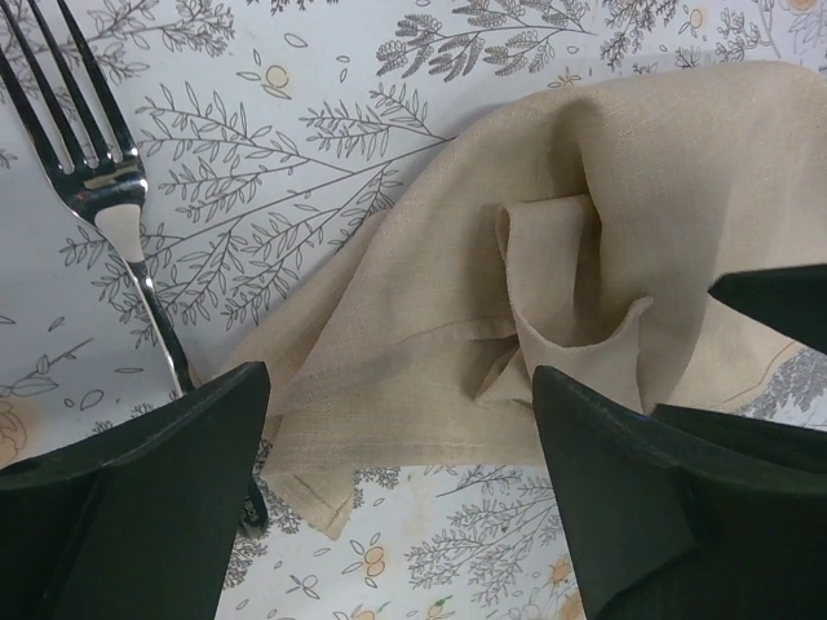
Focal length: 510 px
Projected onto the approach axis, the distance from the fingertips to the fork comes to 4.7 cm.
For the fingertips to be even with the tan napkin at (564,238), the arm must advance 8.5 cm.
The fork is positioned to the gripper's left.
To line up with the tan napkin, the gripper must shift right.
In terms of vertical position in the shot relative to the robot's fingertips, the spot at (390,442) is further down.
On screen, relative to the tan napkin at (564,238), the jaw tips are lower.
